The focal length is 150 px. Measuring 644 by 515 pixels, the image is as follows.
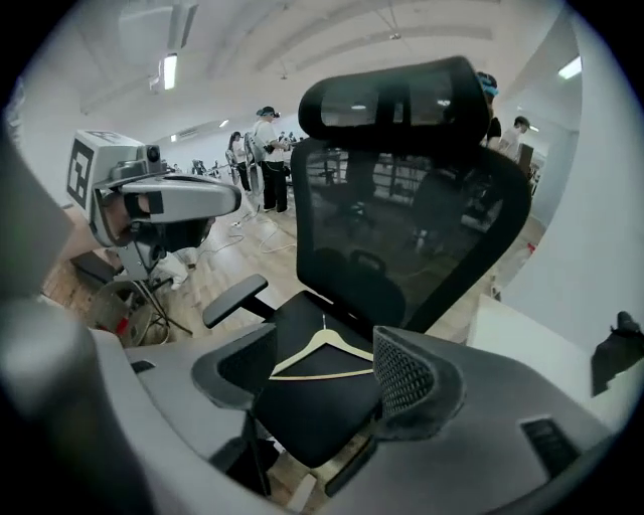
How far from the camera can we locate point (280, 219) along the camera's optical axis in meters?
2.232

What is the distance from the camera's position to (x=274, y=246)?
1.730m

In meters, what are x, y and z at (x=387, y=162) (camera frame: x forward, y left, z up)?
(0.261, -0.127, 0.177)

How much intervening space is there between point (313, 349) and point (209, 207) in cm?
48.2

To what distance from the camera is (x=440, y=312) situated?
268 millimetres

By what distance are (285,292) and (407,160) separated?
1204 mm

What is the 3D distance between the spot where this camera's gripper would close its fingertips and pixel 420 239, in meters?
0.270

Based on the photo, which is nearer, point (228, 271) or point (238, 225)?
point (228, 271)

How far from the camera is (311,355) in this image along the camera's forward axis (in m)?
0.426

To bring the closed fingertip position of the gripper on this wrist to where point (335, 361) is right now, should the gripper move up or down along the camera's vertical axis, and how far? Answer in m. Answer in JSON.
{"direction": "down", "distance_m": 0.276}

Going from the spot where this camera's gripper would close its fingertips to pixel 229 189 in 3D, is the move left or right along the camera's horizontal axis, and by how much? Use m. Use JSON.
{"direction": "left", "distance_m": 0.070}

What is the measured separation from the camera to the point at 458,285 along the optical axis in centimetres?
23.0

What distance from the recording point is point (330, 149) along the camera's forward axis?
0.325 m

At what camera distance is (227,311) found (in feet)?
1.278

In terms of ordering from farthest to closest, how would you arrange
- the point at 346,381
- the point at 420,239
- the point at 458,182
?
the point at 346,381
the point at 420,239
the point at 458,182

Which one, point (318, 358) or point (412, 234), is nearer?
point (412, 234)

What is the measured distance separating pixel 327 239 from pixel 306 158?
23.2 centimetres

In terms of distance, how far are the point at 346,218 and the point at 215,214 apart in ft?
0.978

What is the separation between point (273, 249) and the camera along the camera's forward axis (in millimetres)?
1687

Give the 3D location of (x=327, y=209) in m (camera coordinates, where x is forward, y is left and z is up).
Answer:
(0.393, -0.012, 0.113)

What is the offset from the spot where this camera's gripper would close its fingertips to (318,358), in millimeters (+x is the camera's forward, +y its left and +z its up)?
(310, 6, -273)

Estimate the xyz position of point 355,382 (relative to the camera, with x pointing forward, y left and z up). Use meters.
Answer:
(0.351, -0.093, -0.367)

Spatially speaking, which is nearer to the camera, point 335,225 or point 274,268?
point 335,225

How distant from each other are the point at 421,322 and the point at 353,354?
0.229 m

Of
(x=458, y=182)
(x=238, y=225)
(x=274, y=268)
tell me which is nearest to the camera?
(x=458, y=182)

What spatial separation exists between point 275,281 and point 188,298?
976mm

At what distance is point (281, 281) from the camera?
52.22 inches
